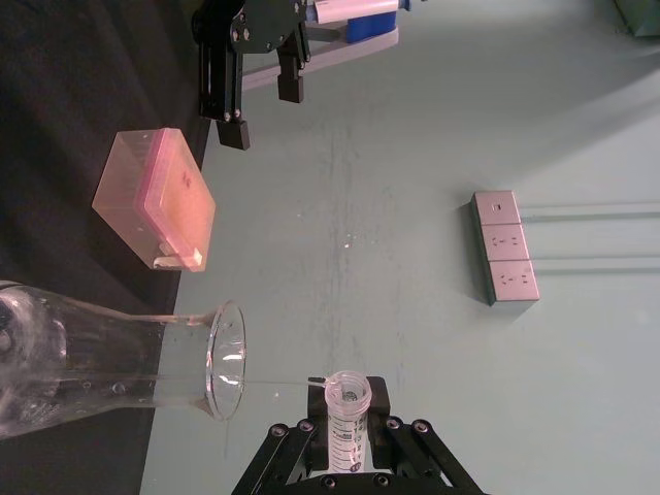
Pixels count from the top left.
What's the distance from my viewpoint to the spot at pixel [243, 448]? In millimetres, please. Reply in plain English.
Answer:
The spot at pixel [243, 448] lies at roughly 696 mm from the camera.
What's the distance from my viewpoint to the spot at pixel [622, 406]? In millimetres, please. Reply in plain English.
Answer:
The spot at pixel [622, 406] lies at roughly 698 mm from the camera.
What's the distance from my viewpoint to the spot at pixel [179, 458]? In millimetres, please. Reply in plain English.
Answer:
The spot at pixel [179, 458] lies at roughly 695 mm from the camera.
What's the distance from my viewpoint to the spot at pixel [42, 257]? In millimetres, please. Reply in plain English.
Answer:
The spot at pixel [42, 257] lies at roughly 268 mm from the camera.
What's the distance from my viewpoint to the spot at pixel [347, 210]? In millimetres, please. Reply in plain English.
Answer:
The spot at pixel [347, 210] lies at roughly 897 mm from the camera.
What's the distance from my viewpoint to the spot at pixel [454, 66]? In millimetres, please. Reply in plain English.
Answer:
The spot at pixel [454, 66] lies at roughly 1086 mm from the camera.
